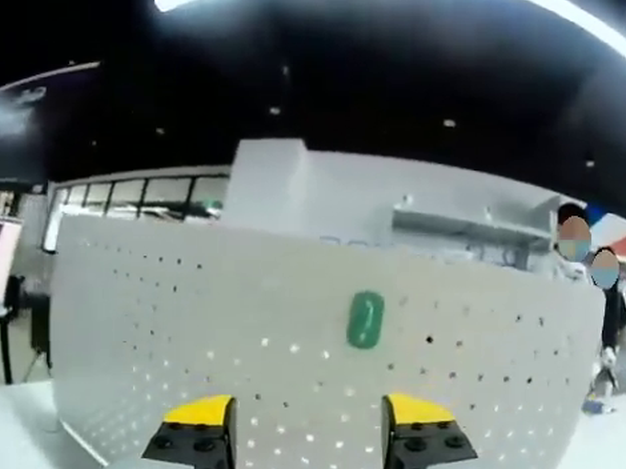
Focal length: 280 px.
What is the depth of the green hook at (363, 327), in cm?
21.4
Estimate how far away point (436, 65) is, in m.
1.527
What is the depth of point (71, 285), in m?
0.302
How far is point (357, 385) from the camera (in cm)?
20.5
